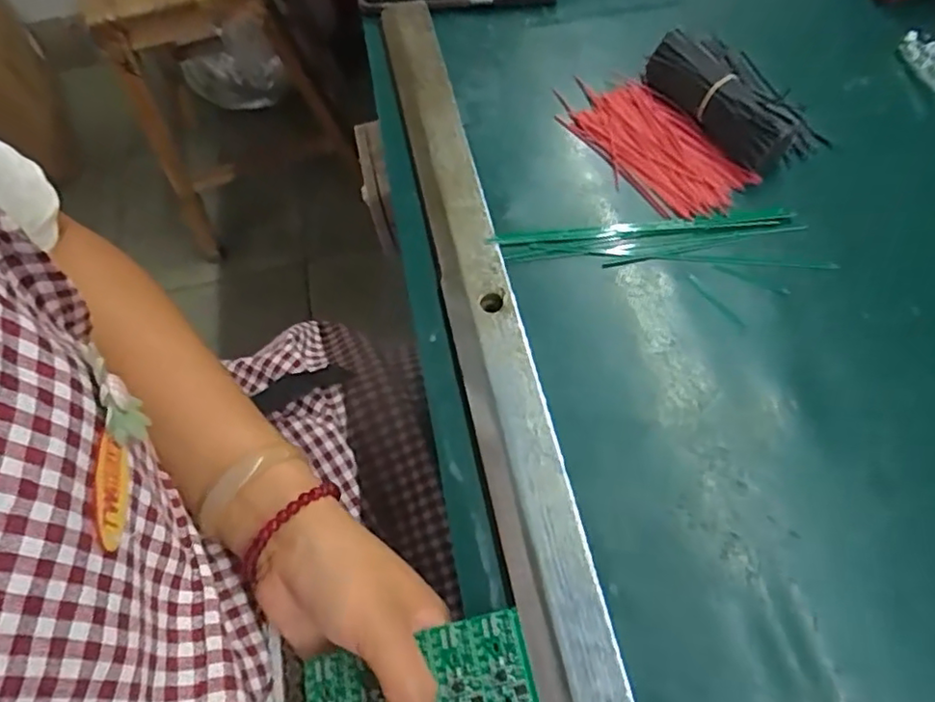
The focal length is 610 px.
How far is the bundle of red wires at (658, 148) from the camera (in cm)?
42.3
